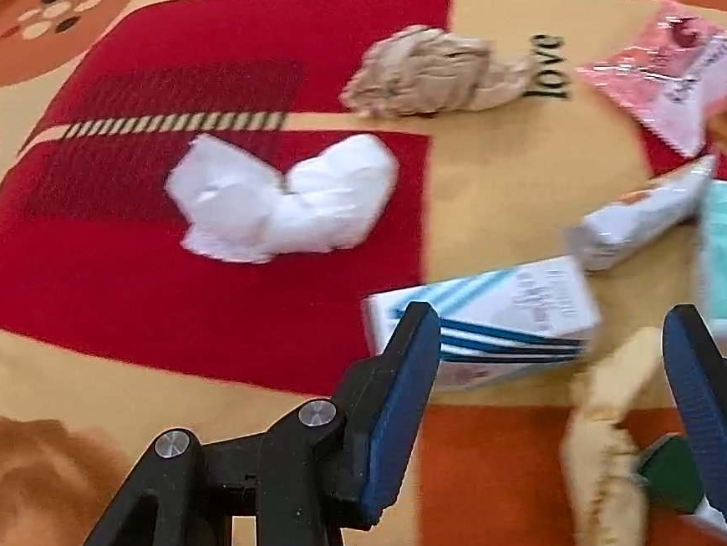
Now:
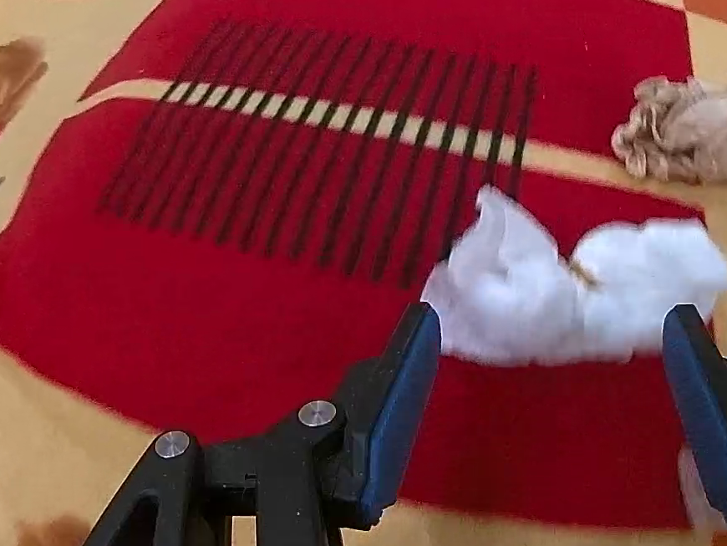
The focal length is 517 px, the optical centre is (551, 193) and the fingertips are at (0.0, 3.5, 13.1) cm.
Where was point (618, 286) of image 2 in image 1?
[305, 191]
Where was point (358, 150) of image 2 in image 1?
[176, 141]
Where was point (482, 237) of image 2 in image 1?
[193, 169]
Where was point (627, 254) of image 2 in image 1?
[316, 167]
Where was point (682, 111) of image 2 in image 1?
[382, 57]
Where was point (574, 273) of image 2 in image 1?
[278, 188]
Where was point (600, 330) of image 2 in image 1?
[287, 221]
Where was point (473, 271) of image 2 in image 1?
[193, 193]
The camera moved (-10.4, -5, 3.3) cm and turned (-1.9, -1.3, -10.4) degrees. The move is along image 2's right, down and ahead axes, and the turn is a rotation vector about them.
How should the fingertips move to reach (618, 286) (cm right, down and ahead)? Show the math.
Match in image 1: (305, 191)
Lens distortion: too large to triangulate
Depth ≈ 14.3 cm
Right of the camera = (x - centre x) * depth / focal length = (618 - 551) * 14.3 / 517 = 1.9 cm
Down from the camera = (y - centre y) * depth / focal length = (286 - 193) * 14.3 / 517 = 2.6 cm
Offset = (right, down, depth) - fingertips = (1.9, 2.6, 14.3) - (0.0, 3.5, 13.1) = (1.9, -0.9, 1.2) cm
Between the fingers? maybe
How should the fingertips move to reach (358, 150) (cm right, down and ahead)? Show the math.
Match in image 1: (176, 141)
Lens distortion: too large to triangulate
Depth ≈ 17.7 cm
Right of the camera ≈ -7.0 cm
Down from the camera ≈ -1.6 cm
Offset = (right, down, depth) - fingertips = (-7.0, -1.6, 17.7) - (0.0, 3.5, 13.1) = (-7.0, -5.1, 4.6) cm
Between the fingers? no
